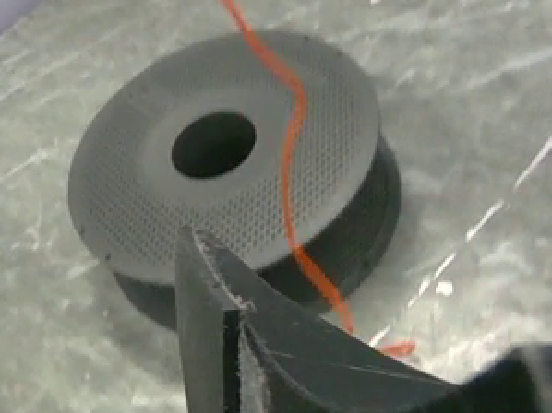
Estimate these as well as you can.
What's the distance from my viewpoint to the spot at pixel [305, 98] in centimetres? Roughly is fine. about 50 centimetres
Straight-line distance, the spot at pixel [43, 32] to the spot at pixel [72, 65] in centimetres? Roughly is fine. about 8 centimetres
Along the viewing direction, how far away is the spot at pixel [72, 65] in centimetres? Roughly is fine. about 70 centimetres
